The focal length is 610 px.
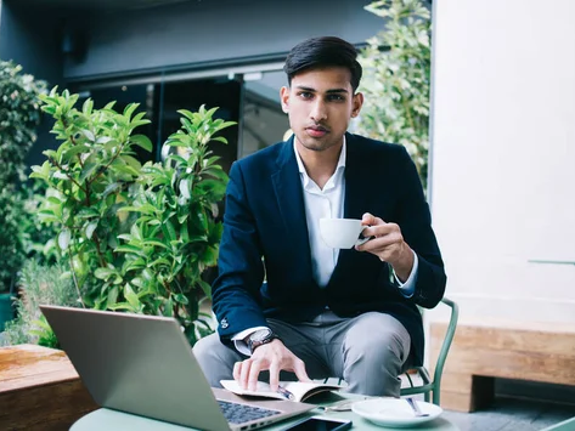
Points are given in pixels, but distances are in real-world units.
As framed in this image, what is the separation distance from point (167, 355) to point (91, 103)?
6.51 ft

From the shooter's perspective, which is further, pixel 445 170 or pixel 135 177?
pixel 445 170

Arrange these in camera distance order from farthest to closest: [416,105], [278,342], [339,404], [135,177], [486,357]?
1. [416,105]
2. [486,357]
3. [135,177]
4. [278,342]
5. [339,404]

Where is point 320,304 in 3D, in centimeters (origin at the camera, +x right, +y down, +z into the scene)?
(9, 24, 168)

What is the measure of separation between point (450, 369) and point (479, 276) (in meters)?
0.66

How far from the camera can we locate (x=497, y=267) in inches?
144

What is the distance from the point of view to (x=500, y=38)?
3.69 metres

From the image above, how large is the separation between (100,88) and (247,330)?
171 inches

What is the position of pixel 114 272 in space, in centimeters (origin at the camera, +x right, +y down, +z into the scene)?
(-73, 24, 260)

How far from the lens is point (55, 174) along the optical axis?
2563 millimetres

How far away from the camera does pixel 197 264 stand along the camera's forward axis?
253 cm

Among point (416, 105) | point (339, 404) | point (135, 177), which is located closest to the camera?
point (339, 404)

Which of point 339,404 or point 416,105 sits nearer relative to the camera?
point 339,404

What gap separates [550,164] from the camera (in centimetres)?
354

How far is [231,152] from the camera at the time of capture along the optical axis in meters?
4.88

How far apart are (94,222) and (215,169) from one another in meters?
0.58

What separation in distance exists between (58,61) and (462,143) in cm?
333

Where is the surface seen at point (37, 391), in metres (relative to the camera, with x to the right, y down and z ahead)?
(-0.68, 0.48, 1.66)

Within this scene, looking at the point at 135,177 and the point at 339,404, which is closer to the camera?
the point at 339,404

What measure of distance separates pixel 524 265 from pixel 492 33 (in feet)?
4.63

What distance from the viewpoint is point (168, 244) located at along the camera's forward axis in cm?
245

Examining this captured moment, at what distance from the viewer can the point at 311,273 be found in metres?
1.65

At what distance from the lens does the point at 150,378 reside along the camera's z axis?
3.07 ft
